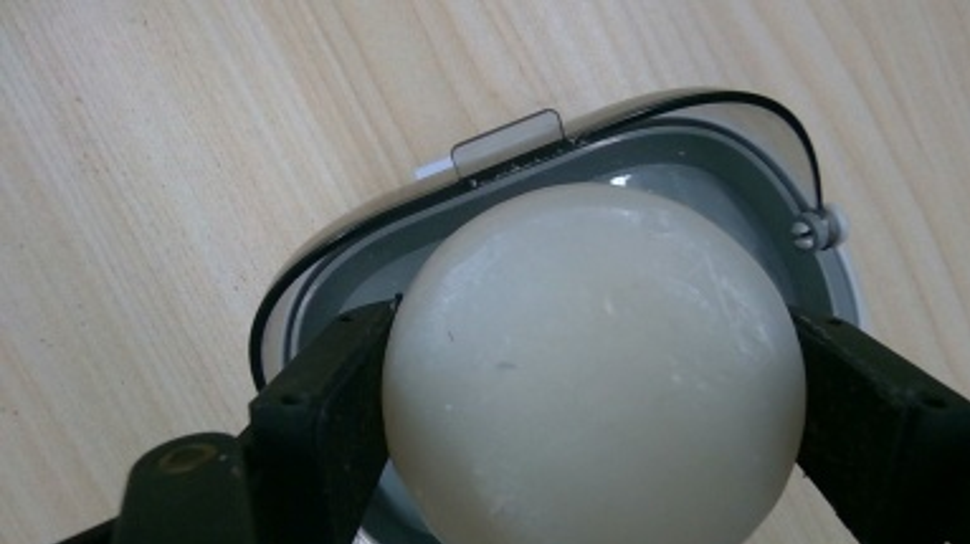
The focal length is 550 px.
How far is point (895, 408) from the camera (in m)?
0.067
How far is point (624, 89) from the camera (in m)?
0.164
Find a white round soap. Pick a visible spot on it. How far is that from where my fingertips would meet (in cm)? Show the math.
Where the fingertips would meet: pixel (579, 335), depth ≈ 11.2 cm
White round soap: pixel (593, 373), depth ≈ 7.5 cm
Forward = object depth − fingertip depth = 7.5 − 11.2 = -3.7 cm
Right of the fingertips ≈ -0.1 cm
Down from the fingertips ≈ 0.3 cm
Total distance = √(forward² + right² + down²) = √((-3.7)² + (-0.1)² + 0.3²) = 3.7 cm
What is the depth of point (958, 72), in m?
0.174
